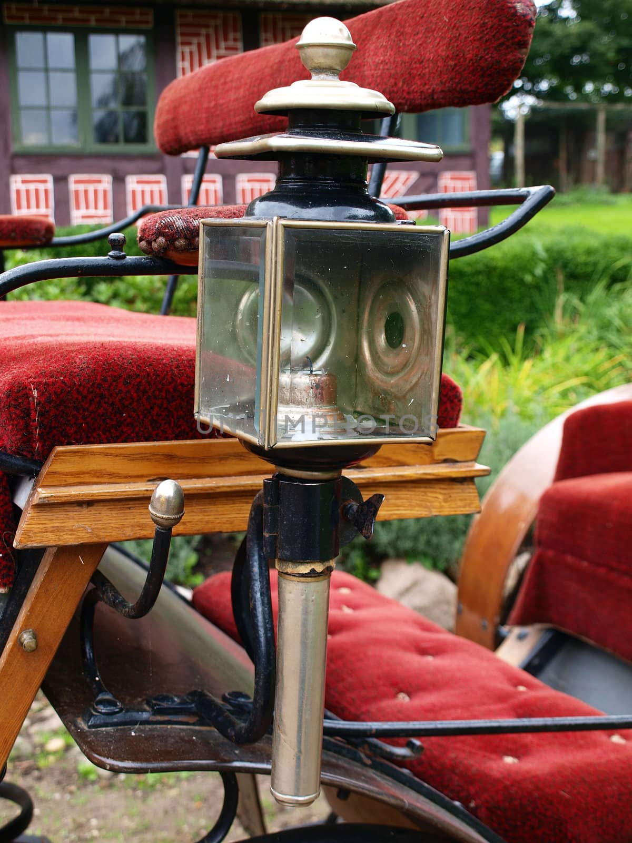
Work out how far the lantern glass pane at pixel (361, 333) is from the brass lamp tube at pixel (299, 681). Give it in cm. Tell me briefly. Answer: It's about 22.8 centimeters.
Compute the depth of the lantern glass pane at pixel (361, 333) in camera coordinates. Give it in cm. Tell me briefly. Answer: It's roughly 90.4 centimeters from the lens.
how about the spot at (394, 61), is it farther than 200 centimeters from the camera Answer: No
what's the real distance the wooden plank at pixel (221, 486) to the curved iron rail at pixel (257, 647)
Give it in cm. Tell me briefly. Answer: Roughly 13.0 centimeters.
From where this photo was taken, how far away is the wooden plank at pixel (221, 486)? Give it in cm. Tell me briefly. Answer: Its depth is about 104.0 centimeters.
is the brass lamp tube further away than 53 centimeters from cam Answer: Yes
